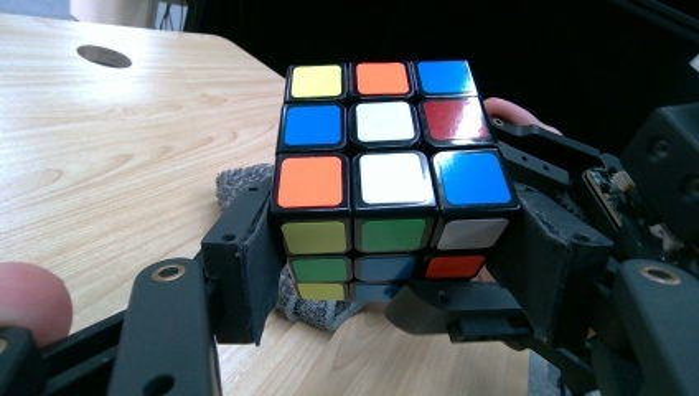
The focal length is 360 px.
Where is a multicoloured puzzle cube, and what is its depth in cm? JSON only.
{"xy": [394, 205], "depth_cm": 8.1}
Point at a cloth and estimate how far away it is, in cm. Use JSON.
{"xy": [323, 314], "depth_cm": 23.1}
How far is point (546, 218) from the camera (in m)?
0.07
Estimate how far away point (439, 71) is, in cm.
11.0
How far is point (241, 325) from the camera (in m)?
0.08
